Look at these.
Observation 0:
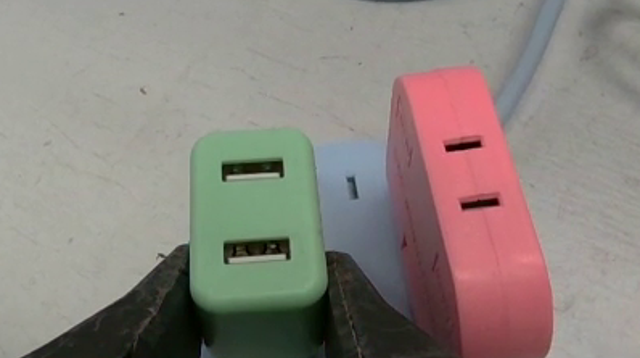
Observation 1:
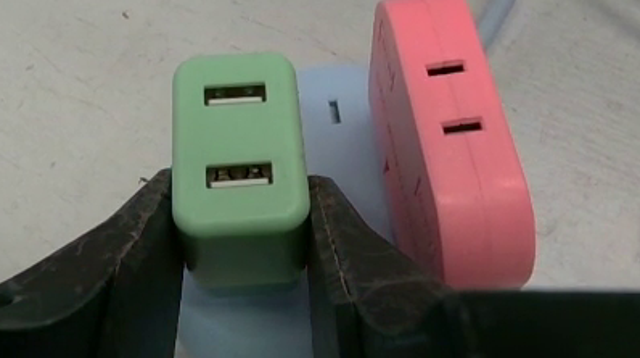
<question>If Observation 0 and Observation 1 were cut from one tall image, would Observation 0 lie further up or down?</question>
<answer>up</answer>
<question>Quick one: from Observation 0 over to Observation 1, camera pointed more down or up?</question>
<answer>down</answer>
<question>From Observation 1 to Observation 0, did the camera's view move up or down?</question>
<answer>up</answer>
